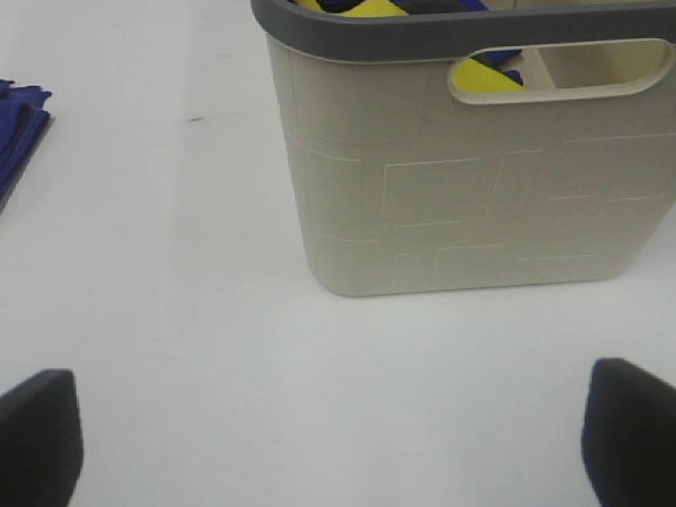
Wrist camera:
viewer distance to pixel x=437, y=97: 0.284 m
pixel x=200, y=169 distance to camera: 0.511 m
viewer distance to pixel x=128, y=309: 0.431 m
3D dist pixel x=427, y=396 to pixel x=128, y=309: 0.199 m
viewer distance to pixel x=427, y=396: 0.395 m
